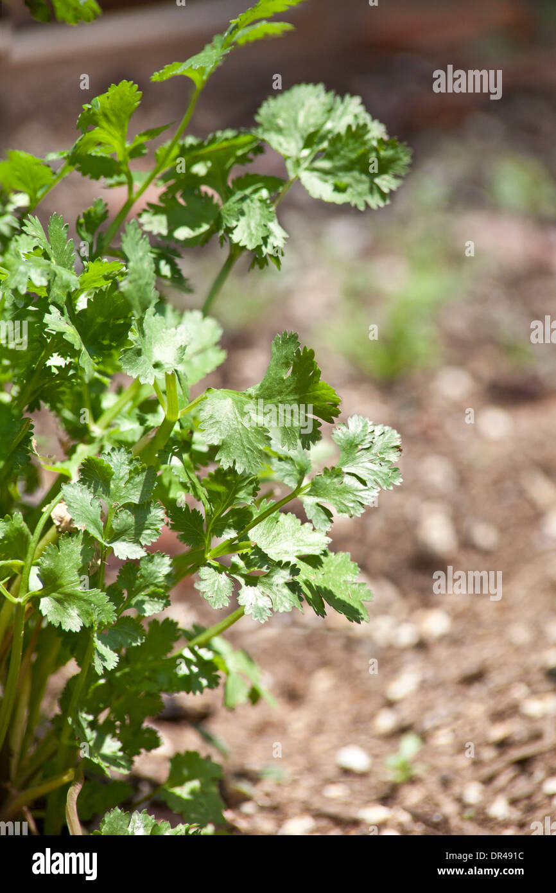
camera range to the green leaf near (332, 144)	15.6 inches
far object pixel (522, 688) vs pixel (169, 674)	Pixel (522, 688)
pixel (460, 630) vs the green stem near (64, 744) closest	The green stem near (64, 744)
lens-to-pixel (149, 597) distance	13.9 inches
